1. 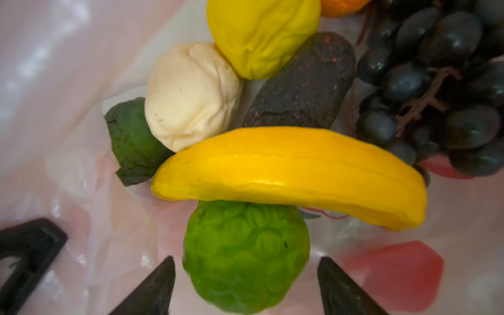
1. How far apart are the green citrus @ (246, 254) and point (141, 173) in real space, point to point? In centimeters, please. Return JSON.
{"answer_cm": 10.6}
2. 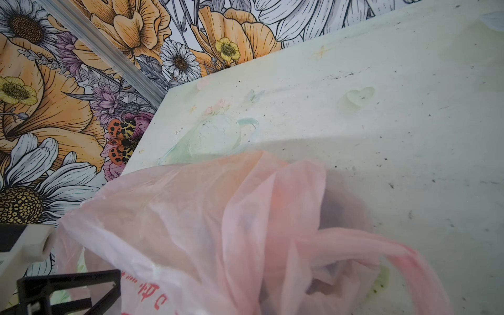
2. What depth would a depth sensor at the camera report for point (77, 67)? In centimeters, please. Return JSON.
{"answer_cm": 48.9}
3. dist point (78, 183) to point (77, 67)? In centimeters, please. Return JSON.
{"answer_cm": 30.1}
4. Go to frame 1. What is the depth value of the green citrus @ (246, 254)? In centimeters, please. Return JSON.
{"answer_cm": 8.0}
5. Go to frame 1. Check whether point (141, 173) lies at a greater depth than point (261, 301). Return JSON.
{"answer": true}
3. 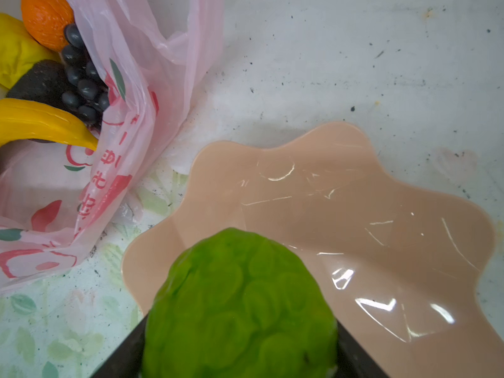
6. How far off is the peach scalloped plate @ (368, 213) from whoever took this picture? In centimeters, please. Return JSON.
{"answer_cm": 17.4}
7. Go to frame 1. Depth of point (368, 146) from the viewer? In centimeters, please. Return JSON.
{"answer_cm": 6.9}
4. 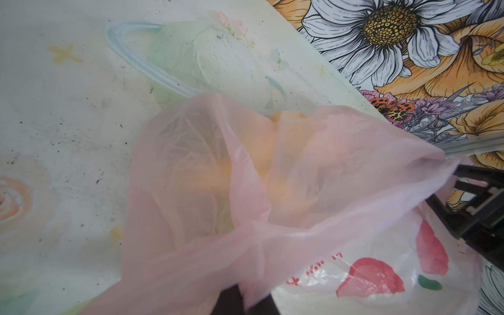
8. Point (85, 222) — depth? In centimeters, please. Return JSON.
{"answer_cm": 15.4}
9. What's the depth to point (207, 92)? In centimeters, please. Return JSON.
{"answer_cm": 25.1}
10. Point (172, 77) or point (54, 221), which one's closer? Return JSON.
{"answer": "point (54, 221)"}
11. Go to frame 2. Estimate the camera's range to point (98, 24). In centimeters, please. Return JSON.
{"answer_cm": 48.7}
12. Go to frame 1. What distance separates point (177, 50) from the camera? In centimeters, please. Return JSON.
{"answer_cm": 10.6}
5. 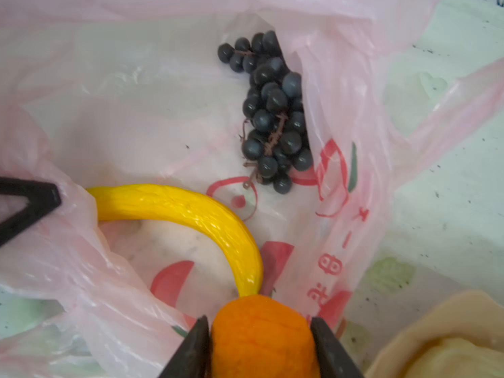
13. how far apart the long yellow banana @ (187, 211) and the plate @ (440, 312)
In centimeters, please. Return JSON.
{"answer_cm": 18.6}
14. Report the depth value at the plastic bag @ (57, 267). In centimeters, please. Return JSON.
{"answer_cm": 14.9}
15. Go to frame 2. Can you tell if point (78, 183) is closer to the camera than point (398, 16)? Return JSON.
{"answer": false}
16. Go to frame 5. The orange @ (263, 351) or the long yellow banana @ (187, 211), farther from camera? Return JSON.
{"answer": "long yellow banana"}
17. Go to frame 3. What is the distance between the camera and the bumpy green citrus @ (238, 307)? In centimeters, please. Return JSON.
{"answer_cm": 6.7}
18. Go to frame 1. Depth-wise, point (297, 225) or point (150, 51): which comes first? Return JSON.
{"answer": "point (297, 225)"}
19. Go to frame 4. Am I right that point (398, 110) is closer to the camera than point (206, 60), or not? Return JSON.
{"answer": false}
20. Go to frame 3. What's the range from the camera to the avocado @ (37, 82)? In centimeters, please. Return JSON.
{"answer_cm": 21.2}
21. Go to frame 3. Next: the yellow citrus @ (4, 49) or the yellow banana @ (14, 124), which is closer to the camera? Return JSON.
{"answer": "yellow banana"}
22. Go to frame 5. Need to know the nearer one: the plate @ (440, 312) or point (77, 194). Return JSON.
{"answer": "plate @ (440, 312)"}
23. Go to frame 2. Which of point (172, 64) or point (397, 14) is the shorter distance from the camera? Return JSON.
{"answer": "point (397, 14)"}
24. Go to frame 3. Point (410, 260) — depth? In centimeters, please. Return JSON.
{"answer_cm": 16.4}
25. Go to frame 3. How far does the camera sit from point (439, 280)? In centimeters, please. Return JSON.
{"answer_cm": 15.3}
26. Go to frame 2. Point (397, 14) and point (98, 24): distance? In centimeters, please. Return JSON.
{"answer_cm": 69.4}
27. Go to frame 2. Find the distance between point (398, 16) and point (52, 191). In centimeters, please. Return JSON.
{"answer_cm": 80.9}
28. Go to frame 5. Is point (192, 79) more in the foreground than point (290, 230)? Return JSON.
{"answer": false}
